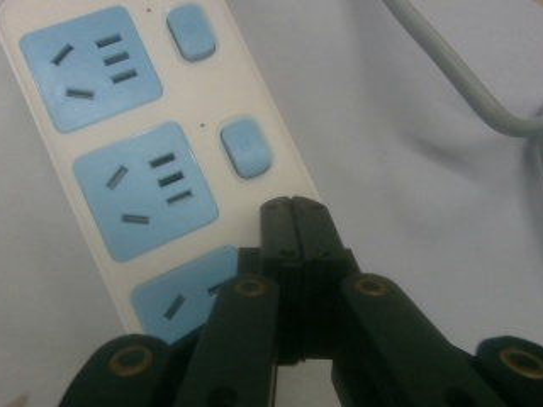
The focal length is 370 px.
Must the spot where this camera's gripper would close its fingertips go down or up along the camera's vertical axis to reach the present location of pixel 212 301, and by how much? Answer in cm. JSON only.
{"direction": "down", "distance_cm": 2.2}

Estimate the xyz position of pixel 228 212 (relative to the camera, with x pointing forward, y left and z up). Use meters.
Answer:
(0.113, 0.013, -0.003)

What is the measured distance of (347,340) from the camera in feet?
0.232

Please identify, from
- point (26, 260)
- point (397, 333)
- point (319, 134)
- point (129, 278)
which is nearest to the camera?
point (397, 333)

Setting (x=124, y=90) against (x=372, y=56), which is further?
(x=372, y=56)

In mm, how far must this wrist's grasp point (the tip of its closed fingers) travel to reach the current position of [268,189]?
13

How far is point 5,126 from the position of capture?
0.432 ft

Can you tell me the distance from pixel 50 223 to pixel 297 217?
0.316 ft

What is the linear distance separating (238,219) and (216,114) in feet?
0.112

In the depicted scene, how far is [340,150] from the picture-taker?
15.4 cm

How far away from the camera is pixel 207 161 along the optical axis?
114mm

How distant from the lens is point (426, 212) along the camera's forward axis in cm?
15.7

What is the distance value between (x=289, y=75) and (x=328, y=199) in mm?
54

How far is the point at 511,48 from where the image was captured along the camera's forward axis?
0.577 feet

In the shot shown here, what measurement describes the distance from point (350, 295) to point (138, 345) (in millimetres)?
38

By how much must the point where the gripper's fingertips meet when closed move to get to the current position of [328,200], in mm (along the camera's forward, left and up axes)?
(37, -18, 8)

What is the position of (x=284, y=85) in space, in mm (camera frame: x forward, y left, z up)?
(153, -5, 49)

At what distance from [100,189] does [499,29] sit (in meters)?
0.188

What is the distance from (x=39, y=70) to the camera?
10.8 cm

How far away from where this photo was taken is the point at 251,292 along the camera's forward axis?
0.070 metres

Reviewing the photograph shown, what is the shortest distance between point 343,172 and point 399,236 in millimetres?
35

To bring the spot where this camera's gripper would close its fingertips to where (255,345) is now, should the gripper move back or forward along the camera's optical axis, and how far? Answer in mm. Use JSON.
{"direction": "back", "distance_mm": 56}

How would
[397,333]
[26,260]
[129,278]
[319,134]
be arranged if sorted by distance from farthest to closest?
[319,134] → [26,260] → [129,278] → [397,333]

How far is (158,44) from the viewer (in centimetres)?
11.6

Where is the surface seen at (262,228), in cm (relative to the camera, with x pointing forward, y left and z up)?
(8.5, 0.2, -0.6)

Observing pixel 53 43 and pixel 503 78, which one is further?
pixel 503 78

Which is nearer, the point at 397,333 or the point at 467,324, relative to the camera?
the point at 397,333
